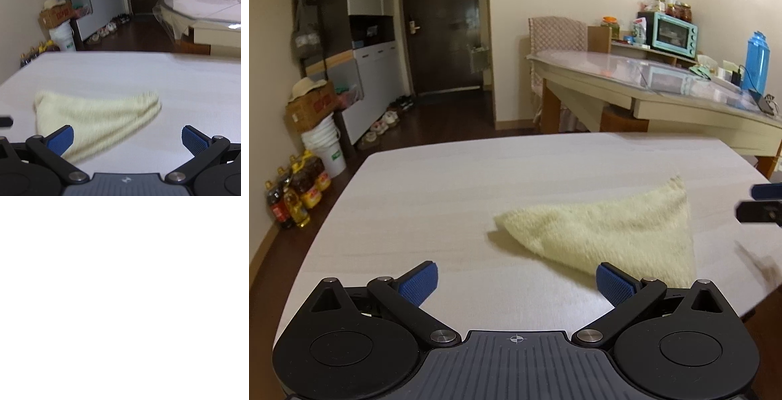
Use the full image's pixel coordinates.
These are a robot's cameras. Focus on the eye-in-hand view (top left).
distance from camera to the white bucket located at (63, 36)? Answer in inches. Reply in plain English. Measured from the camera, the white bucket located at (63, 36) is 75.4 in away.
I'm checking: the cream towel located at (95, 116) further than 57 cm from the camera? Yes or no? No.
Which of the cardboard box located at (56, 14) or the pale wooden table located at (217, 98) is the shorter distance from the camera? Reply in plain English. Of the cardboard box located at (56, 14) and the pale wooden table located at (217, 98), the lower depth value goes to the pale wooden table.
